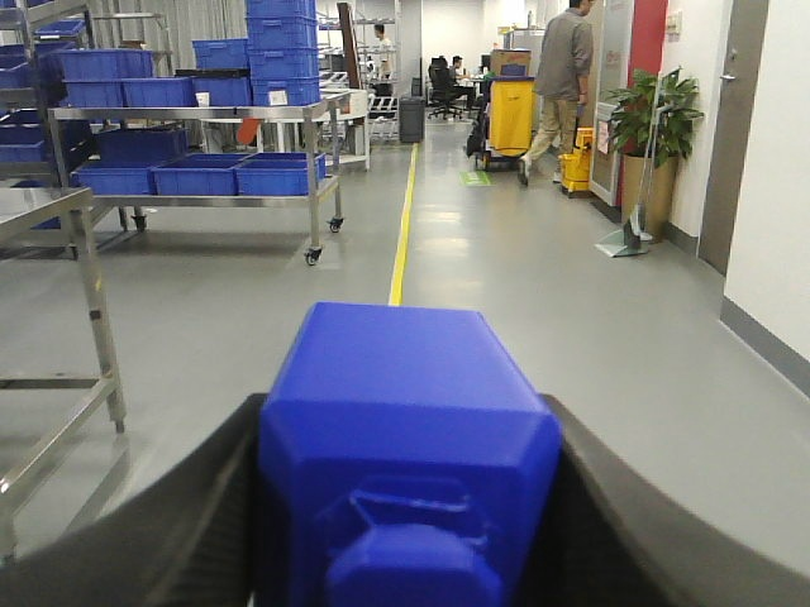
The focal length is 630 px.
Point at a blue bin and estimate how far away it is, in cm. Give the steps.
Location: (409, 441)
Opposite edges: (258, 453), (555, 463)
Size in the image = √((555 − 258)² + (463 − 453)²) = 297 px
Actual size ≈ 4.4 cm
Distance from the camera = focal length × actual size ÷ size in the image = 630 × 4.4 ÷ 297 = 9.3 cm
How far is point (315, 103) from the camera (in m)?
3.517
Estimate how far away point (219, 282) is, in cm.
329.4
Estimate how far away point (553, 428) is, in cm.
9.6
